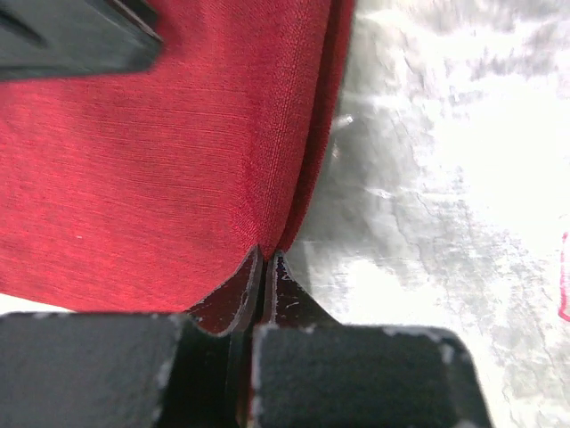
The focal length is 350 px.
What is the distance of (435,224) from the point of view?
5.67 inches

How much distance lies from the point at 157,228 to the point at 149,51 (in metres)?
0.089

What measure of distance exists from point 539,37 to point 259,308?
0.411ft

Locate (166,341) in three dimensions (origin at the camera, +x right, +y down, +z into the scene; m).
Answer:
(-0.011, 0.012, 0.033)

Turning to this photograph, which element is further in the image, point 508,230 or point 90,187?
point 90,187

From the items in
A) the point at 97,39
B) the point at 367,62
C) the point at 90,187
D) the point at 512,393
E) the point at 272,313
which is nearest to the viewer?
the point at 272,313

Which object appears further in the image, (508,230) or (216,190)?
(216,190)

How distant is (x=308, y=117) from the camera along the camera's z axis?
0.137m

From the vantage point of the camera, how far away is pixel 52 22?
0.342ft

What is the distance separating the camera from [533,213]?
131mm

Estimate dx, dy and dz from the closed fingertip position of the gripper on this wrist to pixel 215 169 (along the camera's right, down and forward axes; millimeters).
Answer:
(-25, -39, 11)

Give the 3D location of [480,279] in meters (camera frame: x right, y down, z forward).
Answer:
(0.083, 0.027, 0.145)

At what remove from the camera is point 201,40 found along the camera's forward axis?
0.145 m

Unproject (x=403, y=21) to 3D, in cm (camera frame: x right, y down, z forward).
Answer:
(4.3, -7.0, 12.5)

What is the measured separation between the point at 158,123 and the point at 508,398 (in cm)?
20.5

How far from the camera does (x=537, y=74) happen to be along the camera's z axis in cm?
11.7

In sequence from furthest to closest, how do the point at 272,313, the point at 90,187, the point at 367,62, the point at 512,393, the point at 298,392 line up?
the point at 90,187 → the point at 512,393 → the point at 367,62 → the point at 272,313 → the point at 298,392

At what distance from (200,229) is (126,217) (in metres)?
0.043

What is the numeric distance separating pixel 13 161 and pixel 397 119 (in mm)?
205

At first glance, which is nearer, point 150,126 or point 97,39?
point 97,39

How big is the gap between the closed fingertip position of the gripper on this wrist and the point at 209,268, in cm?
4.4

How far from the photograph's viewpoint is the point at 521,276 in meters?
0.140

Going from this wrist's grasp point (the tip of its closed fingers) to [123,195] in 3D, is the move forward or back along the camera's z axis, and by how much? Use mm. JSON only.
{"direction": "forward", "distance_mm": 30}

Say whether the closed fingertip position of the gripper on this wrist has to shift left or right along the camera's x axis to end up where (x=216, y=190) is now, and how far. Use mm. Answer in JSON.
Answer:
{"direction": "left", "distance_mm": 25}

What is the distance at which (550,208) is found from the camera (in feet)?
0.422

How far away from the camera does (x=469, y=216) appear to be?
5.46 inches

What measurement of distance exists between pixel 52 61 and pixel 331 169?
108mm
